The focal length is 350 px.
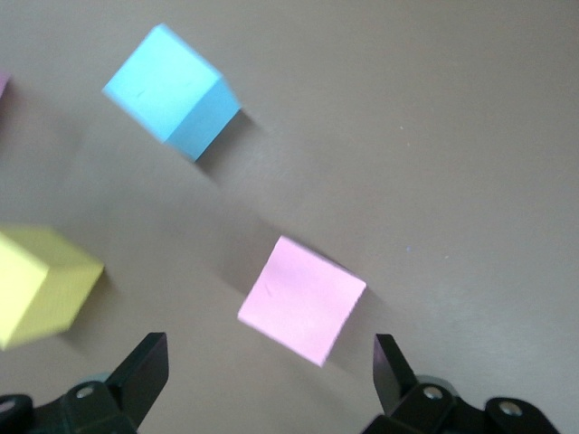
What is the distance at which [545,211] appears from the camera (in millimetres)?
266

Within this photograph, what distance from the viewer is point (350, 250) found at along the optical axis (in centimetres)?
27.8

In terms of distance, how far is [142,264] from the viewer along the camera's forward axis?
0.294 m

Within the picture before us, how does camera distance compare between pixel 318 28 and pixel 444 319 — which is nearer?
pixel 444 319

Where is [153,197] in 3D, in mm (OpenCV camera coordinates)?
(-118, -20, 296)

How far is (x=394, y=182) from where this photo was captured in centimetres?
27.8

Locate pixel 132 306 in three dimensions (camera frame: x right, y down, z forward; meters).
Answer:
(-0.134, 0.072, 0.293)

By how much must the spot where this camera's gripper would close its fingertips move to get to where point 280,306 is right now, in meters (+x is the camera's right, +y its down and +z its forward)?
(0.003, -0.008, 0.058)

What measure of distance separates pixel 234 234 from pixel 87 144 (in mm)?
155

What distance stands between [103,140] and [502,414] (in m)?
0.328

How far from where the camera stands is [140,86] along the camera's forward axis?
24.0 cm

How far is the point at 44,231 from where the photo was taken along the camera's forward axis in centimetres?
29.8

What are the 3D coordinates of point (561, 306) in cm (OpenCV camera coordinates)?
(20.2, 6.5, 26.1)

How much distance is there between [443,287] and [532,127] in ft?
0.468

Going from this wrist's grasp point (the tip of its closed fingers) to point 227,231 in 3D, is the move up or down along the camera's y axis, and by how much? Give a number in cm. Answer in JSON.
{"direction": "up", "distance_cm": 5.3}

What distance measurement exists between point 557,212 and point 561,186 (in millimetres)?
20

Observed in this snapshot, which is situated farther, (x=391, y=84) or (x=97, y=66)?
(x=97, y=66)

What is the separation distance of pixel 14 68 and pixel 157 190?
179 millimetres

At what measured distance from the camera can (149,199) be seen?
0.973 ft

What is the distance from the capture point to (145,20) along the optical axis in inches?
12.03

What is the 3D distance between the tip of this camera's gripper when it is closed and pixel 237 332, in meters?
0.127

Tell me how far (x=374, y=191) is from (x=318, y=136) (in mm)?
63

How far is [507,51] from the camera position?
27.5cm

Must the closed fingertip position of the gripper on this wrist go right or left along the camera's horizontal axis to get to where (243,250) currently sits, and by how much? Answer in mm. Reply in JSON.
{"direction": "left", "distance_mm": 29}
